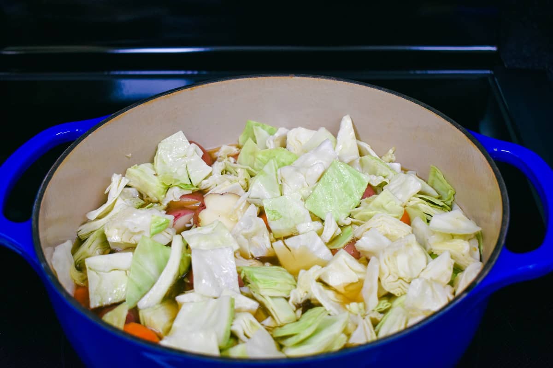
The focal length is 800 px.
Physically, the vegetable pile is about 0.265 m in length.
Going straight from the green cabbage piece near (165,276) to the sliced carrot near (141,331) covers 0.040 m.
